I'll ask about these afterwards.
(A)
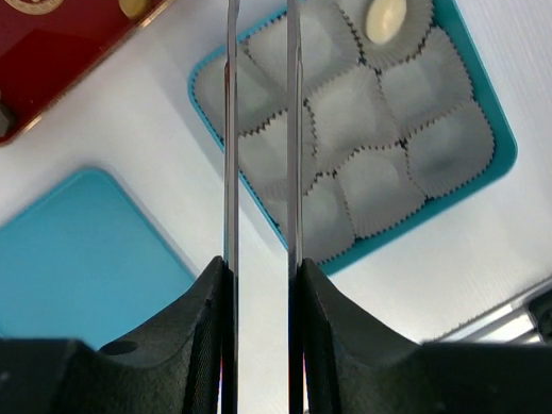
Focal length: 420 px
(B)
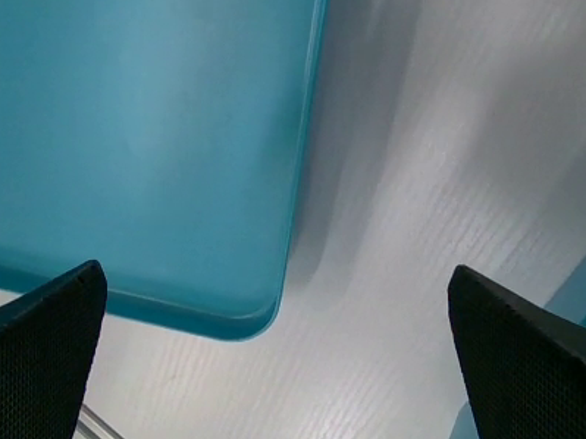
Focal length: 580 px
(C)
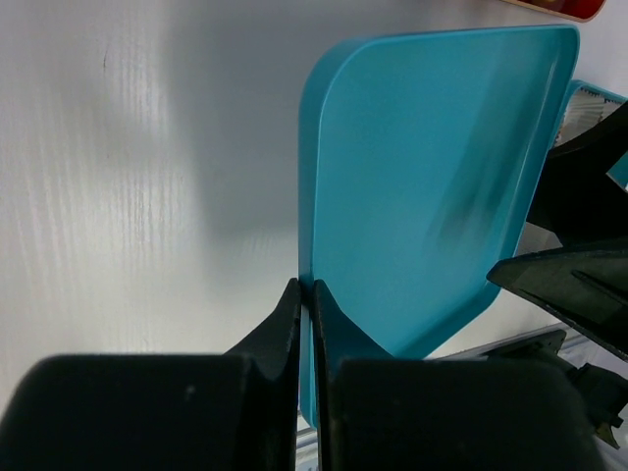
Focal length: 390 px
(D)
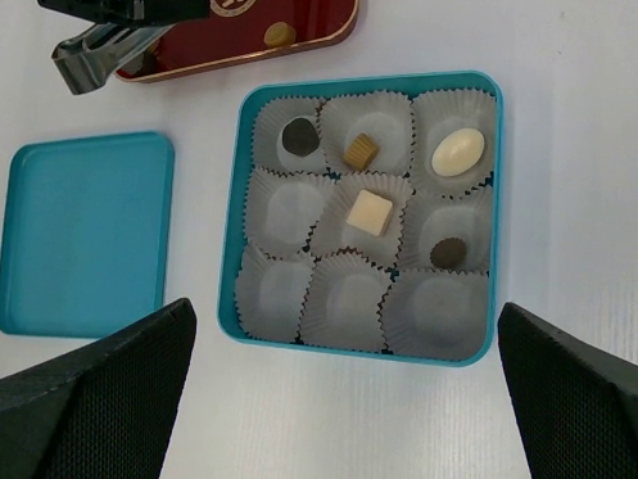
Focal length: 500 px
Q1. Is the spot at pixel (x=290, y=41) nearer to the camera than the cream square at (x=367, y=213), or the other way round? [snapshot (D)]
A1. the cream square at (x=367, y=213)

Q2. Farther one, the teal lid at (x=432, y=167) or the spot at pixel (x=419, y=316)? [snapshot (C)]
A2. the spot at pixel (x=419, y=316)

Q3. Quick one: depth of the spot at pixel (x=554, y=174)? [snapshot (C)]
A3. 25.5 centimeters

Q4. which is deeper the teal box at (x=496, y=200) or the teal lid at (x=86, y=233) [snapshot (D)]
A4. the teal lid

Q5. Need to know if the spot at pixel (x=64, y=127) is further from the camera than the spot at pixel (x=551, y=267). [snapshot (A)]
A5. no

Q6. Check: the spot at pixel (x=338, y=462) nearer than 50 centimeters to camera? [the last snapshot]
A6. yes

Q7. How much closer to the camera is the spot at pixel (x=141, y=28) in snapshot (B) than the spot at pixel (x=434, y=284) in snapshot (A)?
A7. 19.0 centimeters

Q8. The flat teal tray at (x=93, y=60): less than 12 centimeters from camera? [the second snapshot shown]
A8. no

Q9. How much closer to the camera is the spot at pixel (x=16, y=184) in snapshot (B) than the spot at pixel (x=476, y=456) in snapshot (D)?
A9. 9.0 centimeters

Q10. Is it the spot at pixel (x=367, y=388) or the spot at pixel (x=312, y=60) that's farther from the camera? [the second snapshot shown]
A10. the spot at pixel (x=367, y=388)

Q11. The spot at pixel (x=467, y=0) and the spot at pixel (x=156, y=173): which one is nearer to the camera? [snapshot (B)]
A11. the spot at pixel (x=467, y=0)

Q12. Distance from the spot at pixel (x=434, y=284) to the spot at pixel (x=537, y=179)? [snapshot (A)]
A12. 12.9 centimeters

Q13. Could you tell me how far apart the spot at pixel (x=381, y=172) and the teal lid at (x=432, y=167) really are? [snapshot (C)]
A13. 3.7 centimeters

